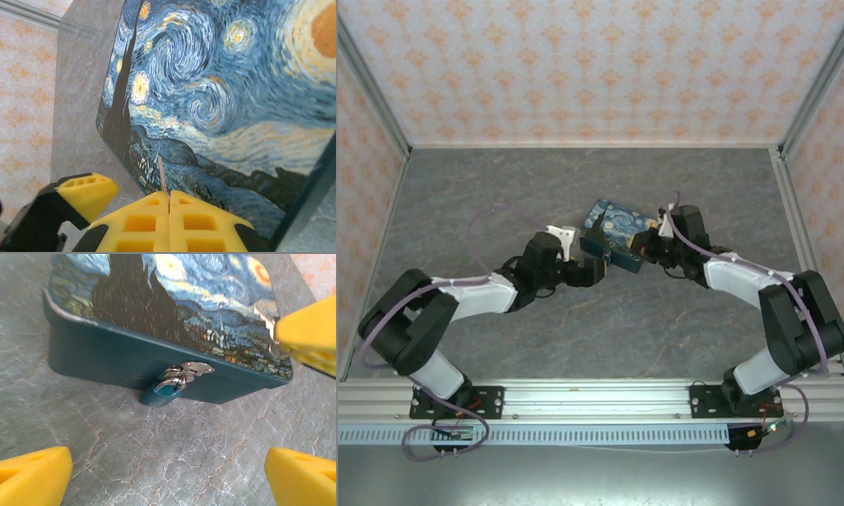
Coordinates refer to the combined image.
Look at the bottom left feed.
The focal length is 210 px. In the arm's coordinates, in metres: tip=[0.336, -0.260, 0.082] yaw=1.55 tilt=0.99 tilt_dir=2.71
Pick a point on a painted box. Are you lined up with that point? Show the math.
Painted box: at (120, 350)
Spot straight below the gripper: (120, 463)
Error right in the picture: about -0.024 m
Error up in the picture: about 0.055 m
Picture right, in the arm's axes = (cos(yaw), sin(yaw)) = (cos(1.55), sin(1.55)) = (0.021, 1.000)
Picture up, in the arm's axes = (-sin(yaw), cos(yaw)) = (-1.000, 0.021)
Move = error right * picture right + error up * picture up = -0.024 * (0.021, 1.000) + 0.055 * (-1.000, 0.021) = (-0.056, -0.023) m
Goal = tip + move = (0.336, -0.260) + (-0.056, -0.023) = (0.280, -0.283) m
Length of the move = sqrt((-0.056)^2 + (-0.023)^2) = 0.061 m
Lined up (within 0.02 m)? 0.061 >= 0.02, so no
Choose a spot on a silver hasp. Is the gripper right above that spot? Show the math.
Silver hasp: at (195, 368)
Spot straight below the gripper: (120, 463)
Error right in the picture: about 0.022 m
Error up in the picture: about 0.052 m
Picture right, in the arm's axes = (cos(yaw), sin(yaw)) = (cos(1.55), sin(1.55)) = (0.021, 1.000)
Picture up, in the arm's axes = (-sin(yaw), cos(yaw)) = (-1.000, 0.021)
Move = error right * picture right + error up * picture up = 0.022 * (0.021, 1.000) + 0.052 * (-1.000, 0.021) = (-0.052, 0.023) m
Goal = tip + move = (0.336, -0.260) + (-0.052, 0.023) = (0.284, -0.237) m
Length of the move = sqrt((-0.052)^2 + 0.023^2) = 0.057 m
Lined up (within 0.02 m)? 0.057 >= 0.02, so no
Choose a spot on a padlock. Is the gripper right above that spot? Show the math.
Padlock: at (159, 393)
Spot straight below the gripper: (120, 463)
Error right in the picture: about 0.017 m
Error up in the picture: about 0.047 m
Picture right, in the arm's axes = (cos(yaw), sin(yaw)) = (cos(1.55), sin(1.55)) = (0.021, 1.000)
Picture up, in the arm's axes = (-sin(yaw), cos(yaw)) = (-1.000, 0.021)
Move = error right * picture right + error up * picture up = 0.017 * (0.021, 1.000) + 0.047 * (-1.000, 0.021) = (-0.047, 0.018) m
Goal = tip + move = (0.336, -0.260) + (-0.047, 0.018) = (0.289, -0.242) m
Length of the move = sqrt((-0.047)^2 + 0.018^2) = 0.050 m
Lined up (within 0.02 m)? 0.050 >= 0.02, so no
